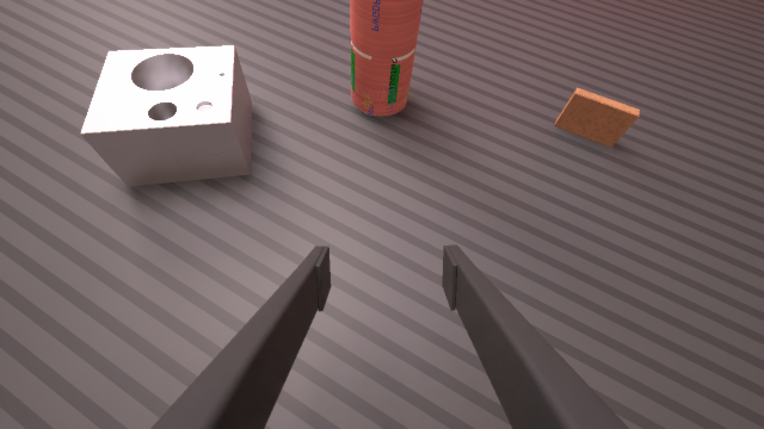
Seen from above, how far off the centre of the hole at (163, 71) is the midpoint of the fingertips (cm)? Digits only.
23
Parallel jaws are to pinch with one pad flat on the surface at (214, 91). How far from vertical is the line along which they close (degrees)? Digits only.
0
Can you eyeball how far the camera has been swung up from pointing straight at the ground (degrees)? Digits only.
32
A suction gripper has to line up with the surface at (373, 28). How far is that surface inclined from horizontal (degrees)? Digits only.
90
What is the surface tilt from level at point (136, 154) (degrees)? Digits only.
90
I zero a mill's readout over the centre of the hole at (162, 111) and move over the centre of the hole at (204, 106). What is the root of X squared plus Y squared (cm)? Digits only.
3
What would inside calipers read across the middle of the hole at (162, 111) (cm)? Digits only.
2
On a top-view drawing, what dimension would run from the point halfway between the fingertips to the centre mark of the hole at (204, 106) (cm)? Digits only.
18
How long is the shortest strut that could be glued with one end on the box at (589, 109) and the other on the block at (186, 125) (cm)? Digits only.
27
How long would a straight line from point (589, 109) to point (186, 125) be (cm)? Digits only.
32
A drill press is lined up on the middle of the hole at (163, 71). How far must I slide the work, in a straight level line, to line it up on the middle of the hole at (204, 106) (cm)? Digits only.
5
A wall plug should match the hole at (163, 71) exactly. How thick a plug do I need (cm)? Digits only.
4
